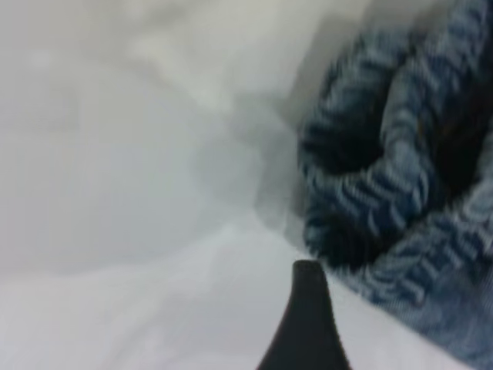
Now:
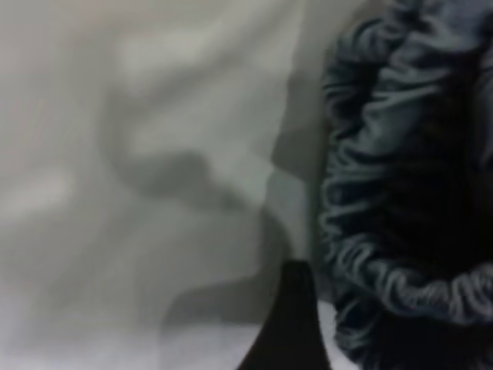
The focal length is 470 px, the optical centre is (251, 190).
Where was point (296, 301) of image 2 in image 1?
on the gripper
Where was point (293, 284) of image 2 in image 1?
on the gripper
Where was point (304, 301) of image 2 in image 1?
on the gripper
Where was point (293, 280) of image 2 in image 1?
on the gripper
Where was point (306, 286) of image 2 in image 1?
on the gripper
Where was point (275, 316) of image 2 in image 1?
on the gripper
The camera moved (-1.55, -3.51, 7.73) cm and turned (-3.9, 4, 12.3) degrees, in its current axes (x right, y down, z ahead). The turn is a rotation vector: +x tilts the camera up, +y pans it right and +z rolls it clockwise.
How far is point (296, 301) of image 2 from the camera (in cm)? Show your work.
Same point in image 1: it moves with the camera, so can't triangulate
Depth: about 10.3 cm
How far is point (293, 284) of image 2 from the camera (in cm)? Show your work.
Same point in image 1: it moves with the camera, so can't triangulate
Depth: about 11.2 cm
